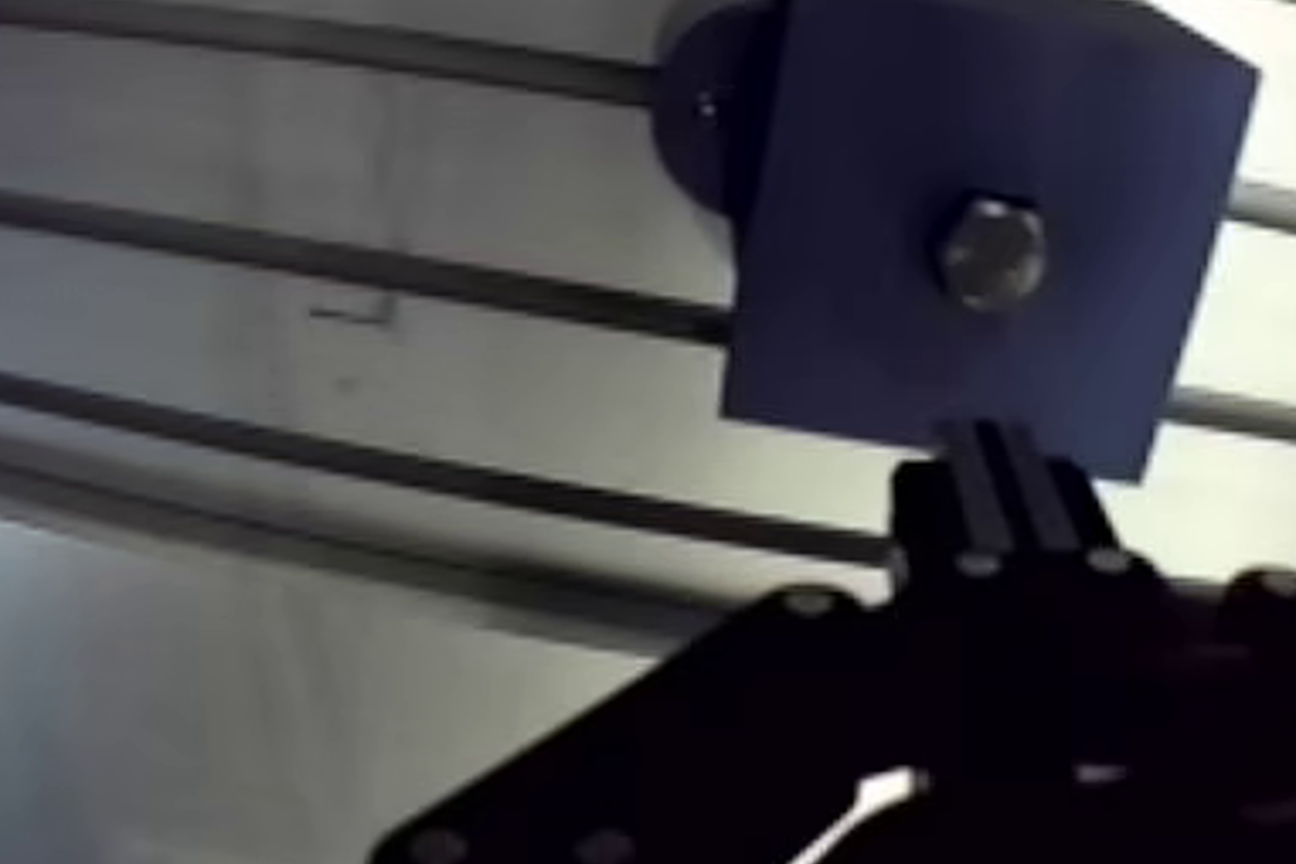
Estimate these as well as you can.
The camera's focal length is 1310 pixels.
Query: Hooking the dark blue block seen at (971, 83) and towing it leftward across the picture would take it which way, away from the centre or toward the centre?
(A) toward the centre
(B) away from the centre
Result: A
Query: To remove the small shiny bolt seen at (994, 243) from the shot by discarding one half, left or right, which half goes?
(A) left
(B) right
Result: B
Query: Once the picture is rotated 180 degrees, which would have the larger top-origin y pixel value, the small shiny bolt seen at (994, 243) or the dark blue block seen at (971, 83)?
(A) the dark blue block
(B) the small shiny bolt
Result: A
